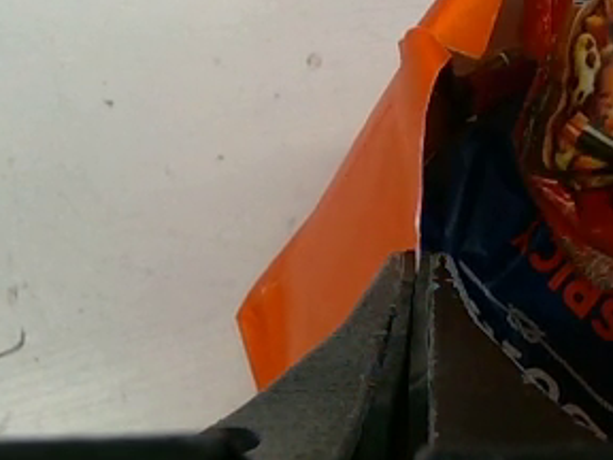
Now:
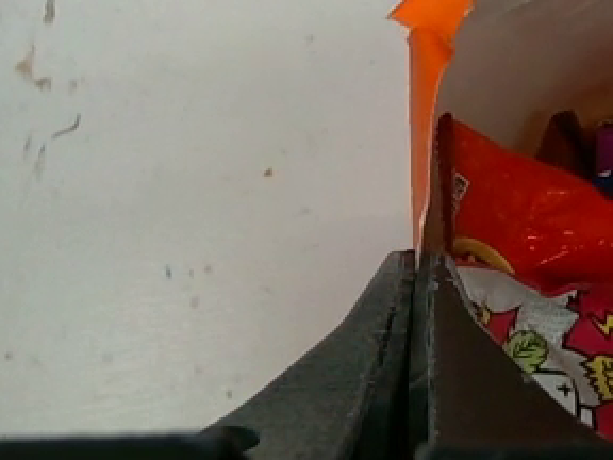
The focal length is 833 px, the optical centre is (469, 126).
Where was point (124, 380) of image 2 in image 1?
out of view
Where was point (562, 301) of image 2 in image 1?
out of view
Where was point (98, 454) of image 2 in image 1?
on the gripper
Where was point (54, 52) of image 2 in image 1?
out of view
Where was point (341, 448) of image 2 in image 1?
on the gripper
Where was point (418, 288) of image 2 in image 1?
on the gripper
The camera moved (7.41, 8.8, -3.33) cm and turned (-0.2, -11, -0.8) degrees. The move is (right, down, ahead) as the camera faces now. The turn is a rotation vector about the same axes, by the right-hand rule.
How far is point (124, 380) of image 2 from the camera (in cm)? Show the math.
Match in image 1: out of view, so can't triangulate
Estimated depth ≈ 37.3 cm
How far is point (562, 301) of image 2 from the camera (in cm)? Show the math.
Match in image 1: out of view, so can't triangulate
Estimated depth ≈ 16.4 cm
